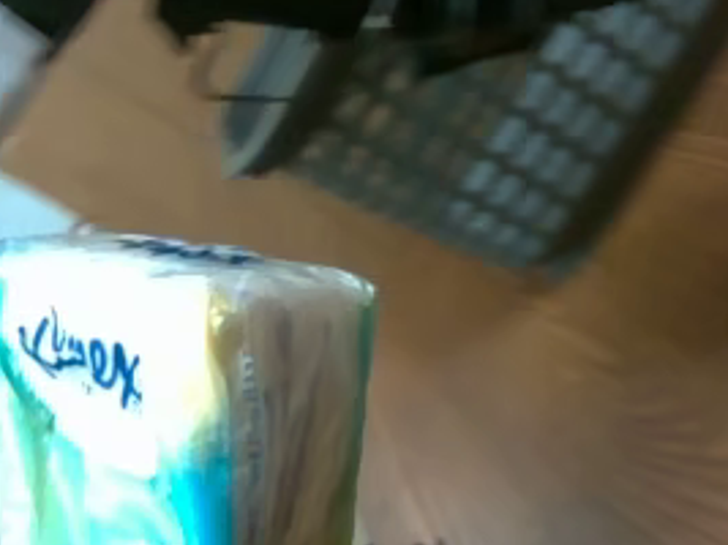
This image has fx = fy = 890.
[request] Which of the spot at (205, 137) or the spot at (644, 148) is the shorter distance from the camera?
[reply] the spot at (644, 148)
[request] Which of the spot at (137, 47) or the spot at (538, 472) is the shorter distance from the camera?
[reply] the spot at (538, 472)
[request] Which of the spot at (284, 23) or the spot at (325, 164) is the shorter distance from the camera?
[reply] the spot at (284, 23)
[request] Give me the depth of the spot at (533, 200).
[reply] 26.7 in
